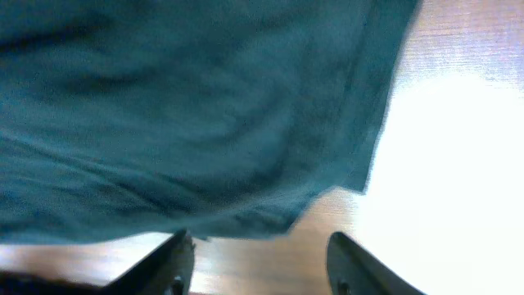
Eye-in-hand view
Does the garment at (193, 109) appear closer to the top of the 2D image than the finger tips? Yes.
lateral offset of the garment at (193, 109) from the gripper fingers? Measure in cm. I'd say 5.1 cm to the left.
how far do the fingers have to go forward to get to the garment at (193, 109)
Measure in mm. I'd say 122 mm.
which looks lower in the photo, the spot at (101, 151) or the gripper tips The gripper tips are lower in the photo.
